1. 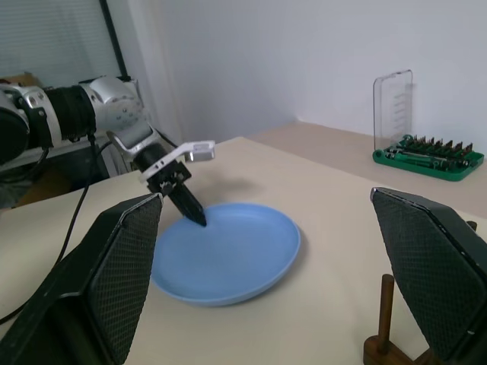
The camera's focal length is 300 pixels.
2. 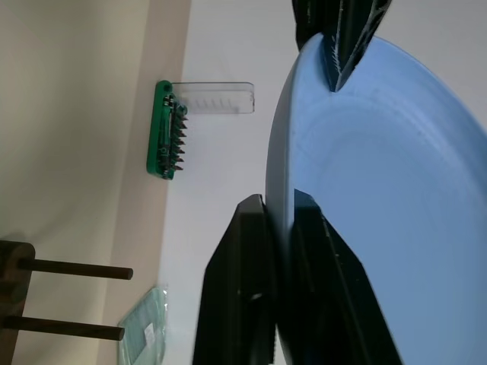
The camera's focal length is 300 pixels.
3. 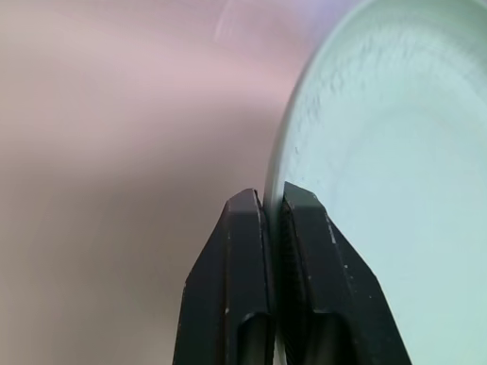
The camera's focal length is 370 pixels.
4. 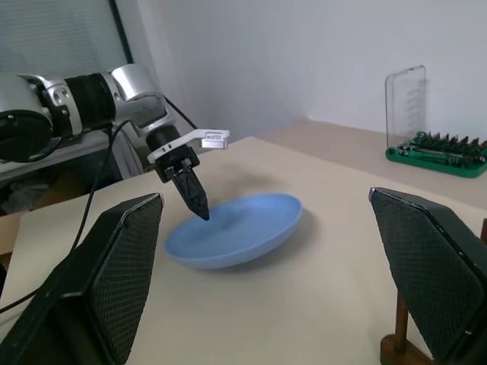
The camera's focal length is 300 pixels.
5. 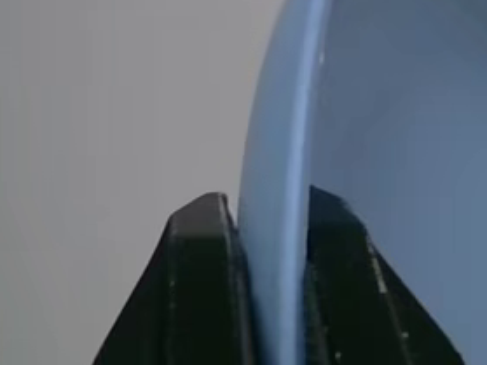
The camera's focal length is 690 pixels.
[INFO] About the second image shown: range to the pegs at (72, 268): 20.6 cm
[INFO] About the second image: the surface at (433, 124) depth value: 18.3 cm
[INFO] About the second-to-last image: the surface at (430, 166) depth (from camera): 51.3 cm
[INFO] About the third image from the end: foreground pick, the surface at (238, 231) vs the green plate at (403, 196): the surface at (238, 231)
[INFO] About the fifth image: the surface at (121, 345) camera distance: 6.6 cm
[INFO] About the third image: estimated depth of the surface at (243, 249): 7.0 cm
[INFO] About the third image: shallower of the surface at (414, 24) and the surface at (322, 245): the surface at (322, 245)
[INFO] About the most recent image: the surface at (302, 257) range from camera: 7.3 cm
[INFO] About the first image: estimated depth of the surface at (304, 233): 40.8 cm
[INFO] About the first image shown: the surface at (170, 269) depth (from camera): 36.7 cm
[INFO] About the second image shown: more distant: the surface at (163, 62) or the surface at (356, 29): the surface at (163, 62)
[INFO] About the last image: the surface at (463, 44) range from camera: 16.5 cm
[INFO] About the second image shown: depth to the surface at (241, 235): 7.0 cm
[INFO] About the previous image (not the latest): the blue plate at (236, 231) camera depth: 42.9 cm
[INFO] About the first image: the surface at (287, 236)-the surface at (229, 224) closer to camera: the surface at (287, 236)
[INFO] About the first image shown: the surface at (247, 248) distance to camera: 39.0 cm
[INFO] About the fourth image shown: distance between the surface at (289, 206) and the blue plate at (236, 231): 8.4 cm
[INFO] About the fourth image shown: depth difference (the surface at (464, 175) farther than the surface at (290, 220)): 7.2 cm
